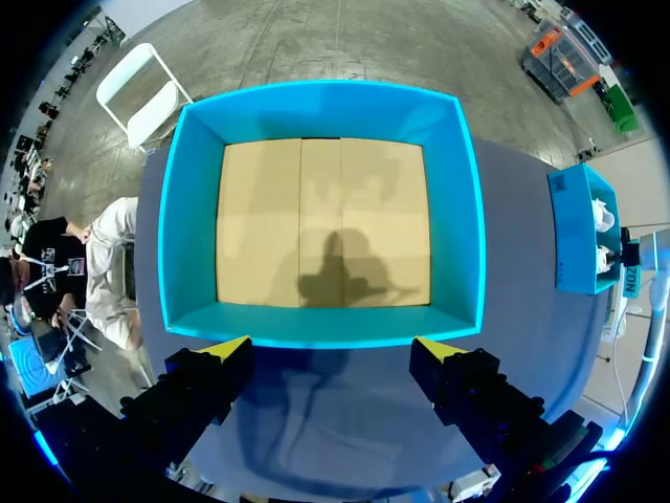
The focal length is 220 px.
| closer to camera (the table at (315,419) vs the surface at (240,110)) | the surface at (240,110) |
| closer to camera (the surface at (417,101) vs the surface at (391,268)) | the surface at (417,101) |
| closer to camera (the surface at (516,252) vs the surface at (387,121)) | the surface at (387,121) |
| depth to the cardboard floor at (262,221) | 33.7 cm |
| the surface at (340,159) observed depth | 33.8 cm |
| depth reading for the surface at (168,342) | 33.8 cm |
